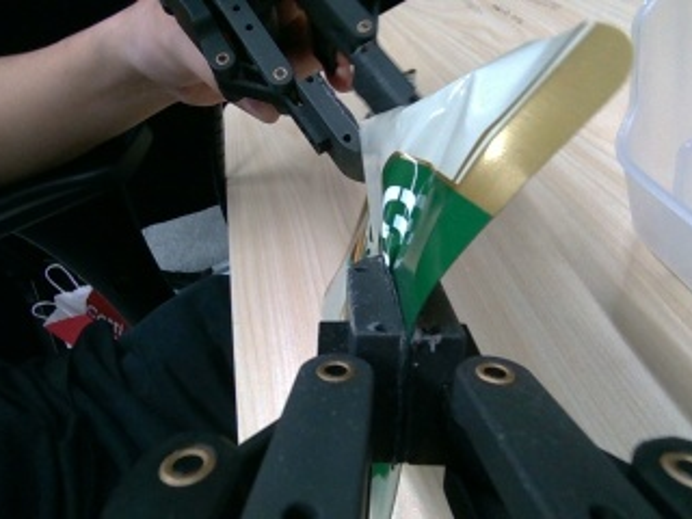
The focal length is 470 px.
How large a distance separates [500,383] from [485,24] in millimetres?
385

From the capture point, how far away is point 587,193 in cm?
22.8

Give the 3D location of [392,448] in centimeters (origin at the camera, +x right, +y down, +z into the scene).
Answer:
(0.8, 3.3, 8.1)

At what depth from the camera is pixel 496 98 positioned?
0.070m

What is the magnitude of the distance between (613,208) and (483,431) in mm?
194

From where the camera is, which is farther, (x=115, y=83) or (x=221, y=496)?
(x=115, y=83)

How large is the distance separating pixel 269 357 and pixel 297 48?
155 millimetres

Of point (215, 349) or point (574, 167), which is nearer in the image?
point (574, 167)

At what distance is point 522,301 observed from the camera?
20.5 centimetres

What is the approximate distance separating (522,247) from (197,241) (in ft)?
4.585

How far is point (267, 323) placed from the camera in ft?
0.857

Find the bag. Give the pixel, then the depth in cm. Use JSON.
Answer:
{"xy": [487, 139], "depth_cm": 6.8}

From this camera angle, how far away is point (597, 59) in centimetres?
6.3

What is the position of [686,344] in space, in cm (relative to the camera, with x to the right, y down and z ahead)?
(12.1, 3.0, 16.7)

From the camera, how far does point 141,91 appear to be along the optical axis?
0.302 meters

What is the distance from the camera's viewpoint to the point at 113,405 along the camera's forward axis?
32.3 cm

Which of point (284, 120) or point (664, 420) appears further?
point (284, 120)

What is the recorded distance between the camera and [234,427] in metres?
0.294
